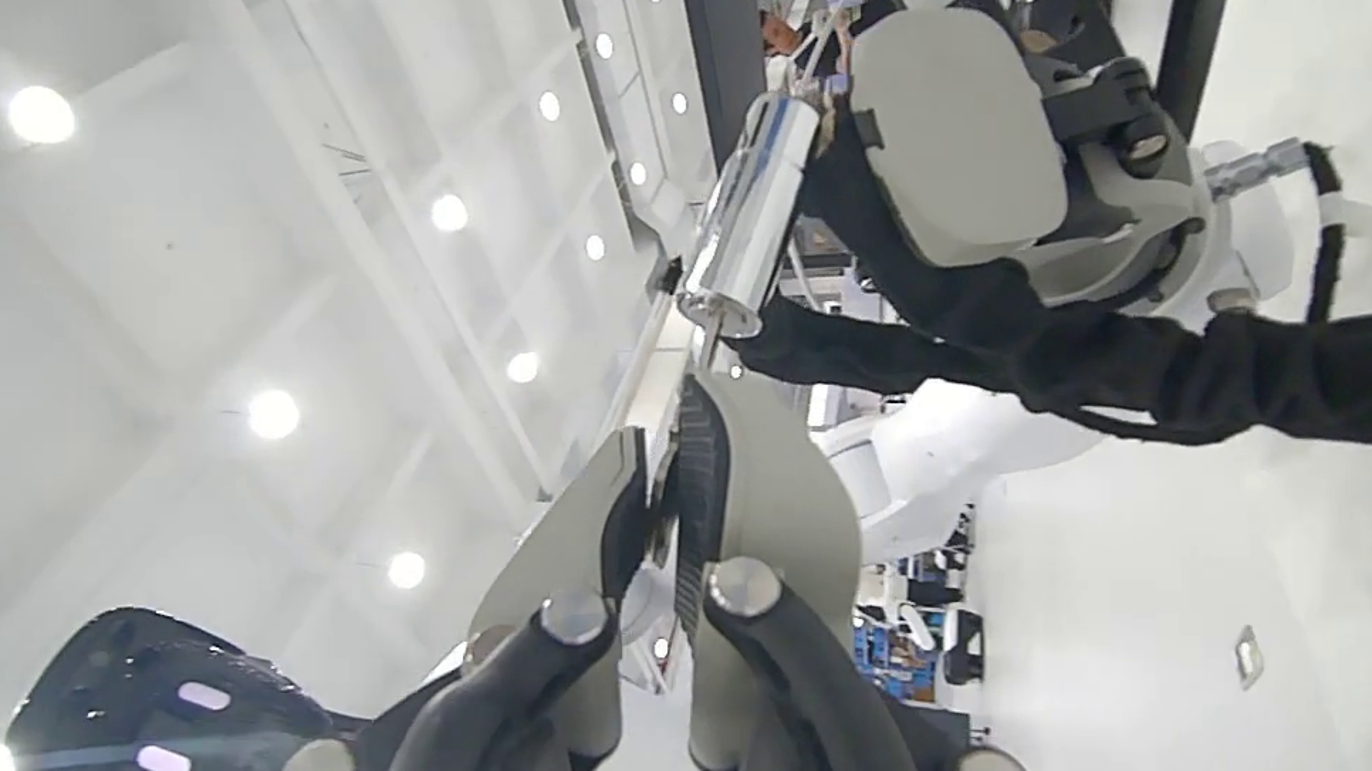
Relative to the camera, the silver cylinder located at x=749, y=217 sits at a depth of 5 in.
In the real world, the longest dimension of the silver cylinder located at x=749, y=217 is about 2 in.
